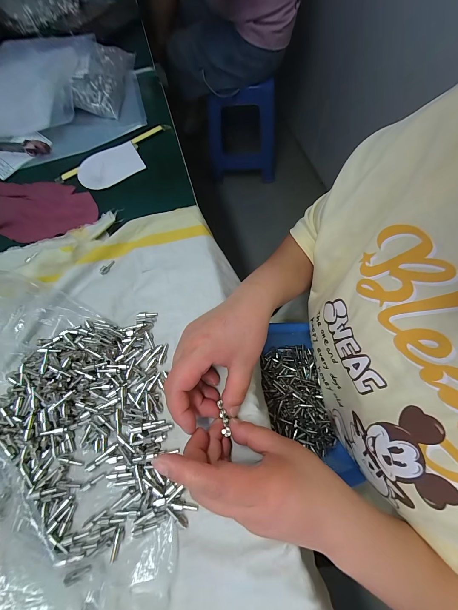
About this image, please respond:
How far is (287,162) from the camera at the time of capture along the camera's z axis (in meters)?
1.50

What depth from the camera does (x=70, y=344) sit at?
10.90 inches

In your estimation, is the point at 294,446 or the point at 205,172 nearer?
the point at 294,446

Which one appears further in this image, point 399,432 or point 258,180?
point 258,180

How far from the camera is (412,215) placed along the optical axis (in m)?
0.19

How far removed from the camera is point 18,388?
26.1 cm

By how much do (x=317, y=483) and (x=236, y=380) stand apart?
94 mm

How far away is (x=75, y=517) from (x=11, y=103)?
636mm

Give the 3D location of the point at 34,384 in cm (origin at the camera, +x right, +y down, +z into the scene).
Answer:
(-19.7, 8.1, 25.5)

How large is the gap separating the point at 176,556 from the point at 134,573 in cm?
3.3

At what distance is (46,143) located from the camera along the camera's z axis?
41.6 cm

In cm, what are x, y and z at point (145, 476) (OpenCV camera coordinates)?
(-7.4, 15.3, 22.4)

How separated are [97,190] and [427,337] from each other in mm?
437

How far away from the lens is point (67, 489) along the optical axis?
0.23 meters

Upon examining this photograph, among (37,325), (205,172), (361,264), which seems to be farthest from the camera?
(205,172)

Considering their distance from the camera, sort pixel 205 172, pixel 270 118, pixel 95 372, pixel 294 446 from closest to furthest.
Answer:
pixel 294 446 → pixel 95 372 → pixel 270 118 → pixel 205 172

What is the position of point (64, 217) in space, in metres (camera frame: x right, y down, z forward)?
(-0.230, -0.123, 0.352)

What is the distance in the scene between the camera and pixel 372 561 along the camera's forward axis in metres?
0.18

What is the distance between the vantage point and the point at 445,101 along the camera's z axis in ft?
0.58

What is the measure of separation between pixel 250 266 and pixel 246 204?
567 mm

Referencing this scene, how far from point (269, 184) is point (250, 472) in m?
1.68

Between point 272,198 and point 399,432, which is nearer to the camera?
point 399,432

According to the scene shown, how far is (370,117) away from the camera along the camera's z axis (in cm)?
143.7
